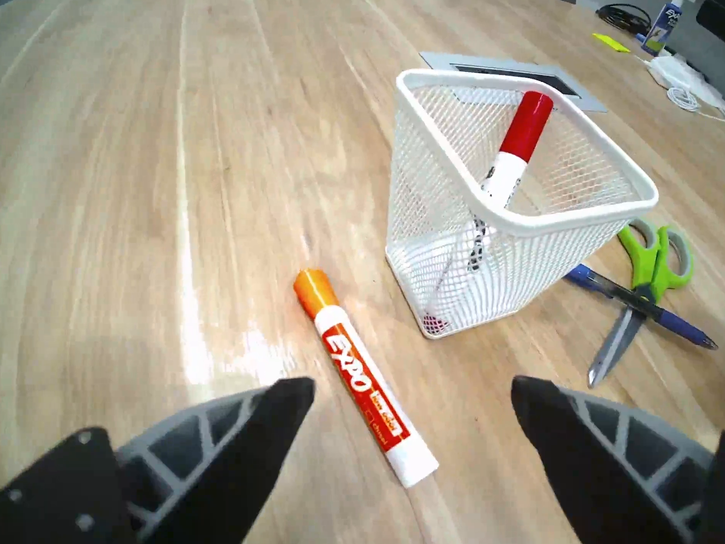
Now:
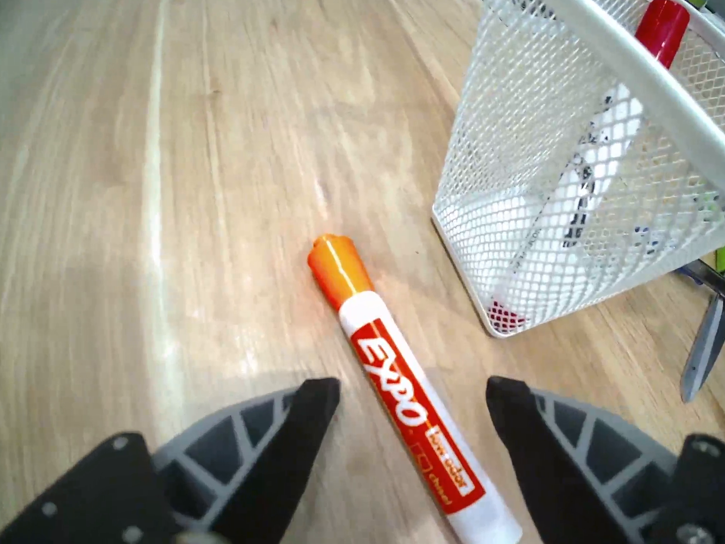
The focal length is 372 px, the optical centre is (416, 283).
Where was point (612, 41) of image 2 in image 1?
[444, 156]
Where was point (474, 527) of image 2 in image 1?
[402, 459]
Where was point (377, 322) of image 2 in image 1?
[339, 325]
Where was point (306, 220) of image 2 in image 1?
[293, 260]
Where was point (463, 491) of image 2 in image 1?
[394, 433]
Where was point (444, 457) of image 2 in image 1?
[382, 411]
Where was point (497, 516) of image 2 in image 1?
[420, 451]
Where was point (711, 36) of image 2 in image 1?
[570, 112]
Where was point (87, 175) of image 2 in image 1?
[133, 229]
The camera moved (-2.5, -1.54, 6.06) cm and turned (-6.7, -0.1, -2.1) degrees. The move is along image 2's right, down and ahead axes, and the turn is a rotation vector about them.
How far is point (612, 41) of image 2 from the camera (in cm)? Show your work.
Same point in image 1: (444, 156)
Lens distortion: too large to triangulate
Estimated depth ≈ 6.2 cm
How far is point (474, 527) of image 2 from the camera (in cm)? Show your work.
Same point in image 1: (402, 459)
Lens distortion: too large to triangulate
Estimated depth ≈ 10.3 cm
